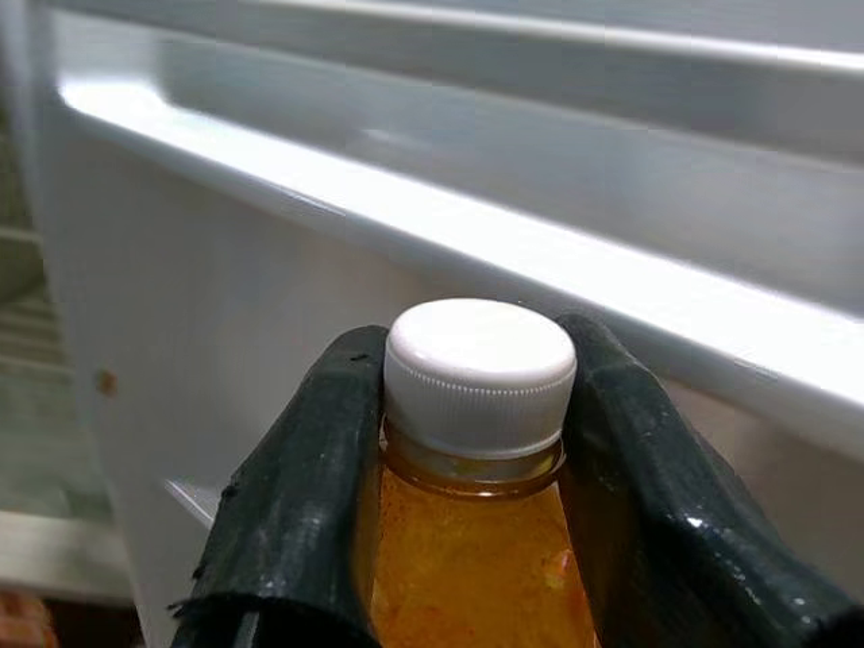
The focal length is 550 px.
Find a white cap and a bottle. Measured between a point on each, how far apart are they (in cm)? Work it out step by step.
White cap: at (478, 370), depth ≈ 7.1 cm
Bottle: at (478, 573), depth ≈ 8.5 cm
Difference in the image plane ≈ 3.3 cm
Depth difference = 8.5 - 7.1 = 1.4 cm
Straight-line distance = √(difference in the image plane² + depth difference²) = √(3.3² + 1.4²) = 3.6 cm
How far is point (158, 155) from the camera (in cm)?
20.3
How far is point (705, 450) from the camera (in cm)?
6.3
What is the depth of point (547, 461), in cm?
7.8
